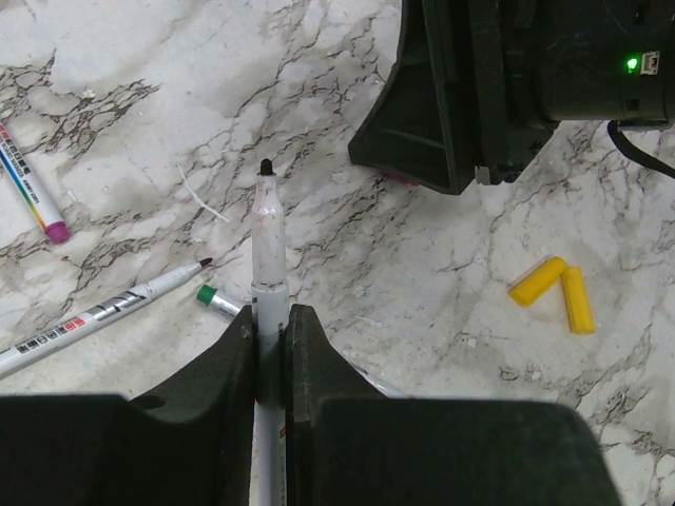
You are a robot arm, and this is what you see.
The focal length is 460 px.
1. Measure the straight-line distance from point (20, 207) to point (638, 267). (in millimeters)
378 mm
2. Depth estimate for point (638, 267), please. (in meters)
The camera is 0.323 m from point (638, 267).
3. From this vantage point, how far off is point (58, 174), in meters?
About 0.224 m.
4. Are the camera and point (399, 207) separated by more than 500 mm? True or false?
false
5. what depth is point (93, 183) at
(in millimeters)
Approximately 228 mm.
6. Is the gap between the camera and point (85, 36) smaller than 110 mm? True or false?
false
